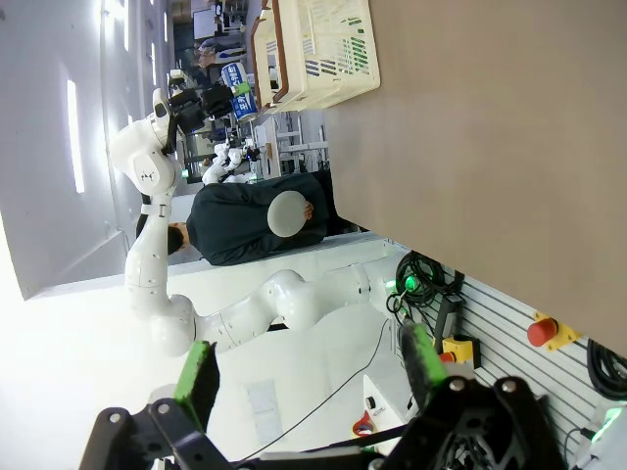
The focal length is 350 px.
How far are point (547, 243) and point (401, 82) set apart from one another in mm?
404

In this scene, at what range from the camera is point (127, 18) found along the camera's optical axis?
3972 mm

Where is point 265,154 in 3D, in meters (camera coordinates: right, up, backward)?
(-0.401, 0.746, -2.930)

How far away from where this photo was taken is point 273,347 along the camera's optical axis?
1.859m

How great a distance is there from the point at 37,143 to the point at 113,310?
1.580 metres

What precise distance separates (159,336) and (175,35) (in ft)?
21.869

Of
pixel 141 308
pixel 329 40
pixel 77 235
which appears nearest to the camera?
pixel 329 40

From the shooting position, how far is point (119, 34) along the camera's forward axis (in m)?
3.708

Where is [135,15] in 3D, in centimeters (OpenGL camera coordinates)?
(-279.4, 357.3, -427.0)

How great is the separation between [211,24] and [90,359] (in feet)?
20.026

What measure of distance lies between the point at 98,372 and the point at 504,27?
7.665 ft

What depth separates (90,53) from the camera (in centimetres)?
298.5

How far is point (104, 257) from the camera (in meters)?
3.131

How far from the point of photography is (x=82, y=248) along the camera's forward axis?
2724 millimetres

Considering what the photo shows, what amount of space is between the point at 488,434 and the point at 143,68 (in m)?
6.021

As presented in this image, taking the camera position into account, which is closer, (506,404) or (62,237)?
(506,404)

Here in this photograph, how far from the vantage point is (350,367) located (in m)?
1.963

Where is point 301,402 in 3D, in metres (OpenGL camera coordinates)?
(-0.071, -0.953, -1.957)

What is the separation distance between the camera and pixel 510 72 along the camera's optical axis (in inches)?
13.91

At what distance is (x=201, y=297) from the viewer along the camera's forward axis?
5.805 ft

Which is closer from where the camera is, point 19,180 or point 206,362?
point 206,362

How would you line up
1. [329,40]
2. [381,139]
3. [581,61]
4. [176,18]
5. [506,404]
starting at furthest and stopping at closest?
1. [176,18]
2. [381,139]
3. [329,40]
4. [581,61]
5. [506,404]

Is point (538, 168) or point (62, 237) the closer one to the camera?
point (538, 168)
